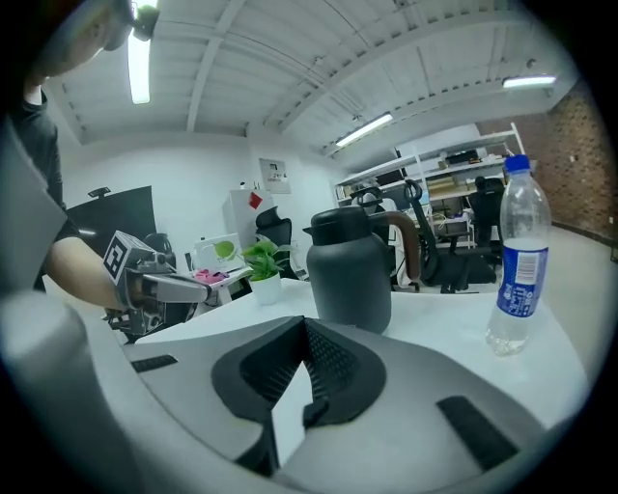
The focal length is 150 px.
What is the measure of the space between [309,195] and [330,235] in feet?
9.381

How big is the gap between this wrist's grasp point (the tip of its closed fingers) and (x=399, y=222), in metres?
0.183

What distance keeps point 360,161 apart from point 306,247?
3.135 metres

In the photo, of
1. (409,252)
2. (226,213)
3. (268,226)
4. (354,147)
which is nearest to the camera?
(409,252)

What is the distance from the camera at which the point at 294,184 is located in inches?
98.07

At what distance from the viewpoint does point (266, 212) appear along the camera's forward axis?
4.628 ft

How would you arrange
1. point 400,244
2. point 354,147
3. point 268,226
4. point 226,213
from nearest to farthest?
point 400,244, point 268,226, point 226,213, point 354,147

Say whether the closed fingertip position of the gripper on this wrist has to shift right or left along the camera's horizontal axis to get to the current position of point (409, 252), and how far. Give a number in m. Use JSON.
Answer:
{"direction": "right", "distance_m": 0.160}

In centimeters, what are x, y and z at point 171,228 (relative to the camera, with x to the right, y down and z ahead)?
(-162.0, -18.0, 136.4)

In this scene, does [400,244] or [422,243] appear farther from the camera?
[400,244]

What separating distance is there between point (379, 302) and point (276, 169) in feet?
8.234

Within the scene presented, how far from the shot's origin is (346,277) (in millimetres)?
188

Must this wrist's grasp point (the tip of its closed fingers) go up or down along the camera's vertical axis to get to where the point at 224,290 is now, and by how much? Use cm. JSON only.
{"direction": "down", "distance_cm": 25.9}

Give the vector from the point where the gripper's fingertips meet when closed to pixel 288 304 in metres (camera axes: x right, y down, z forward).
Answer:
(-0.048, 0.125, 0.295)

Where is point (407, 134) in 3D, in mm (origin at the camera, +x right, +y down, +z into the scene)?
(2277, -2483, 2473)

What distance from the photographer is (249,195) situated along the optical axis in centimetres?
154.7

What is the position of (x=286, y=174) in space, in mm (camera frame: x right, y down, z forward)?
(-360, -1197, 2370)

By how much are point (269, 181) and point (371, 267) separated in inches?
90.24

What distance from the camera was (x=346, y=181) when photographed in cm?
337.7

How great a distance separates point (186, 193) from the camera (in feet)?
4.912

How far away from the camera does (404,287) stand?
1.234 metres

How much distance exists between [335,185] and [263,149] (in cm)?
201.4

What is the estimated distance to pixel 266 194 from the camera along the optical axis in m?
1.684

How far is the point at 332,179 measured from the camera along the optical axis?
3628mm

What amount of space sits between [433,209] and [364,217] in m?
2.937

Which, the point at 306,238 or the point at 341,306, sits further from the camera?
the point at 306,238

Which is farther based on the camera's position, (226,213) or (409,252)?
(226,213)
